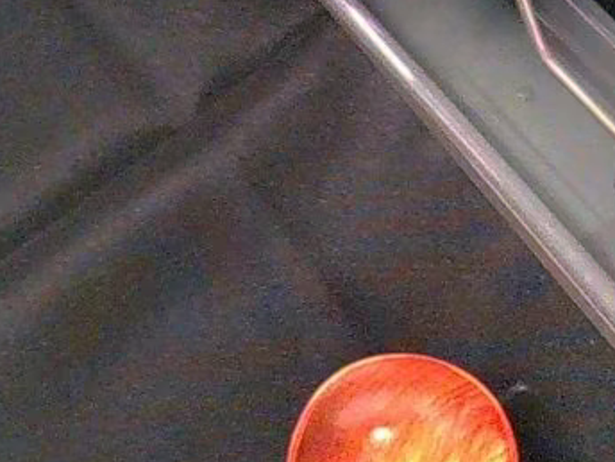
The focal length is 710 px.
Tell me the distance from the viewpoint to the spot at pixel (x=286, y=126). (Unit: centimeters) That's 24.7 centimeters.
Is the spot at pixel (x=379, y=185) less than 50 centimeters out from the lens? Yes.
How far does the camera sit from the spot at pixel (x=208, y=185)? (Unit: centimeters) 24.2 centimeters or so.
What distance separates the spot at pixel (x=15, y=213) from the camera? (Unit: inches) Around 9.7 inches.
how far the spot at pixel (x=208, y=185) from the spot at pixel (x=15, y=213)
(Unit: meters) Estimated: 0.068 meters.
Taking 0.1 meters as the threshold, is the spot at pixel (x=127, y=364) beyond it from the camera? Yes.
